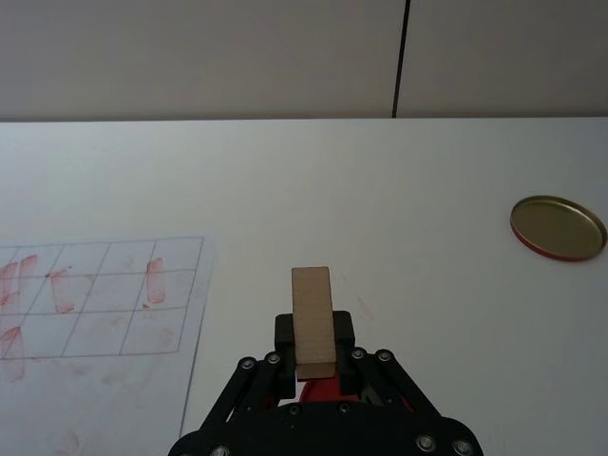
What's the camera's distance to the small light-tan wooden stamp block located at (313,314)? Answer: I'd say 16.5 cm.
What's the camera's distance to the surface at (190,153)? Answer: I'd say 37.5 cm.
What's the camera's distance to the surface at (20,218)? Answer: I'd say 33.0 cm.
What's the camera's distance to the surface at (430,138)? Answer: I'd say 36.9 cm.
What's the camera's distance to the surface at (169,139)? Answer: I'd say 39.1 cm.
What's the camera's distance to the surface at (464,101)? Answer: I'd say 39.9 cm.
